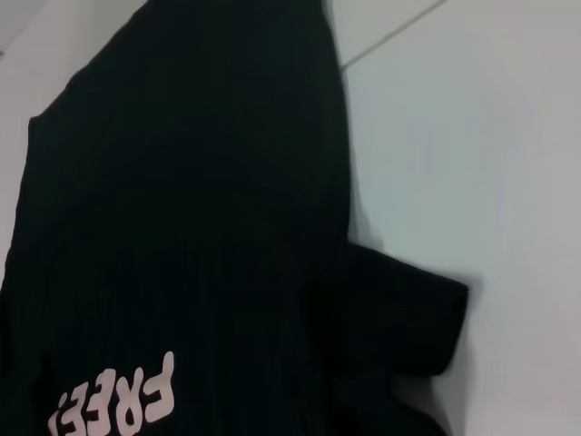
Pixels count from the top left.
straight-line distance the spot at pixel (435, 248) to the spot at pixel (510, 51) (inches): 5
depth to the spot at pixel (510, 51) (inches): 12
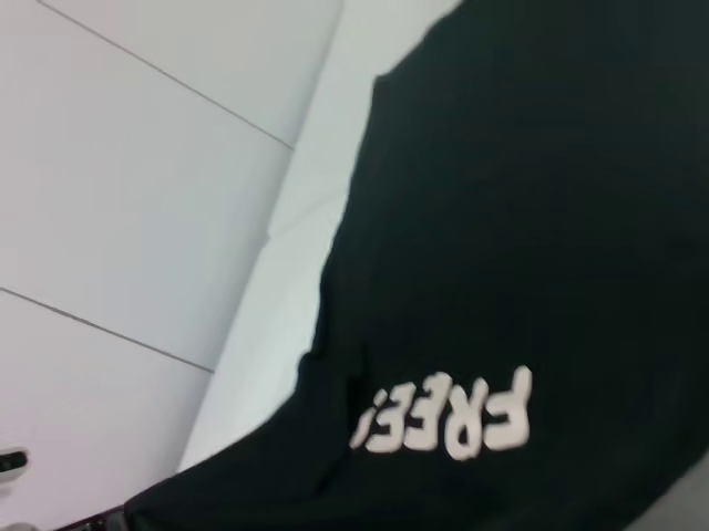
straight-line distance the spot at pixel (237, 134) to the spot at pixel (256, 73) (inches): 4
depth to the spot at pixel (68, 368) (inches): 36
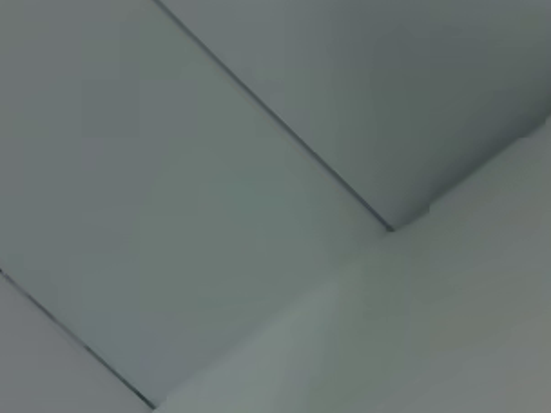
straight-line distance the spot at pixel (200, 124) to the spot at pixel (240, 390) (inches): 10
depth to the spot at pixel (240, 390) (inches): 42
